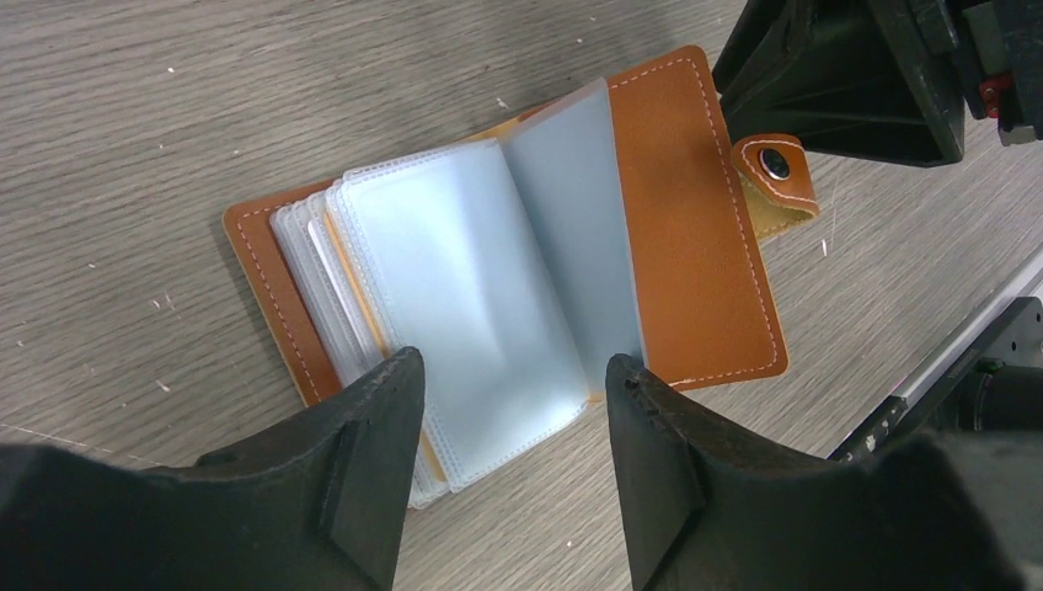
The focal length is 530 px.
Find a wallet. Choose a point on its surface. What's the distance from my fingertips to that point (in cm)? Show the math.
Where the fingertips would meet: at (512, 363), depth ≈ 14.9 cm
Wallet: at (534, 249), depth ≈ 16.4 cm
Ahead = object depth - fingertip depth = 16.4 - 14.9 = 1.5 cm
Right of the fingertips ≈ 0.7 cm
Down from the fingertips ≈ -3.3 cm
Total distance = sqrt(ahead^2 + right^2 + down^2) = sqrt(1.5^2 + 0.7^2 + (-3.3)^2) = 3.7 cm
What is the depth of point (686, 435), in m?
0.084
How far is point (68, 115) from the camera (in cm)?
13.2
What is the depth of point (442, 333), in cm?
15.1
